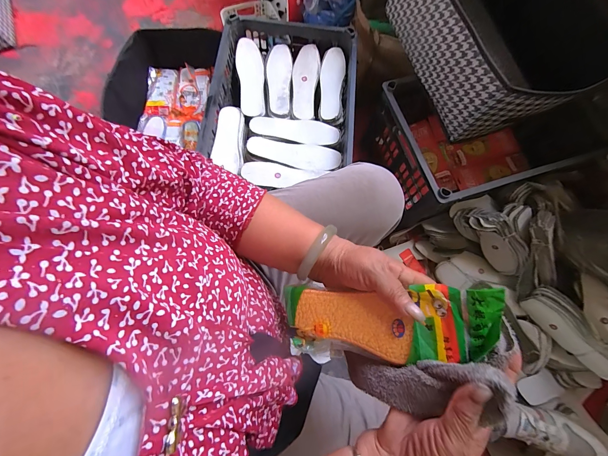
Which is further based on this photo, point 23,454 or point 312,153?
point 312,153

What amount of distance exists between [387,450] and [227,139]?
2.171 ft

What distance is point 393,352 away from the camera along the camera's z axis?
0.279 m

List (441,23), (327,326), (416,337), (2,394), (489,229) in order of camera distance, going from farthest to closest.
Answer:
1. (489,229)
2. (441,23)
3. (327,326)
4. (416,337)
5. (2,394)

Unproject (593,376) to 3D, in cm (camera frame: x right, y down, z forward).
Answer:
(73.8, 37.9, 72.2)

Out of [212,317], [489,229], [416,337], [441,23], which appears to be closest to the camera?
[212,317]

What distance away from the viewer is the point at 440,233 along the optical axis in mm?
799

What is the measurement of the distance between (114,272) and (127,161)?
0.092m

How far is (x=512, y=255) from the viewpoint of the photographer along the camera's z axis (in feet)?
2.448

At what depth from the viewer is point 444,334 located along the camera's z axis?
259 millimetres

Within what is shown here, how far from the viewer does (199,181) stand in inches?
12.18

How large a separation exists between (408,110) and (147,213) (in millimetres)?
848

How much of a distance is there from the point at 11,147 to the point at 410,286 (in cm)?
30.8

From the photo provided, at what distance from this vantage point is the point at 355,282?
28.7 cm

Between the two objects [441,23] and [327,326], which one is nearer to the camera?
[327,326]

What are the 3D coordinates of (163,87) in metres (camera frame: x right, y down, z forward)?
(-0.468, -0.468, 0.942)

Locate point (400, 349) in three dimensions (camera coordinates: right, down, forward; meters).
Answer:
(0.094, 0.118, 0.276)

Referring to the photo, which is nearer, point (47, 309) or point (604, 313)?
point (47, 309)

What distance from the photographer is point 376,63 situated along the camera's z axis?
2.679 feet

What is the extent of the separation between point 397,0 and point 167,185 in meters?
0.741

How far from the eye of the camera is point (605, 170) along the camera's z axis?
30.65 inches

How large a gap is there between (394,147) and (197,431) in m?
0.757

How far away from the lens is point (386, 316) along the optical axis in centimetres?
28.5
